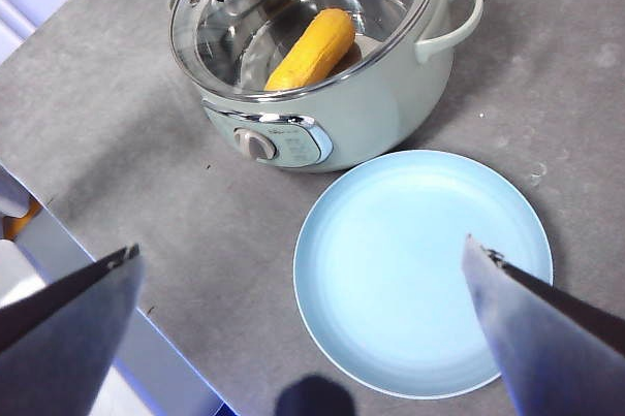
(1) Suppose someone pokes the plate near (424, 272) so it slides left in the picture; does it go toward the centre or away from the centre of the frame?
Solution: toward the centre
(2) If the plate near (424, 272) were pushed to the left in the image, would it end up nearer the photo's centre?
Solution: yes
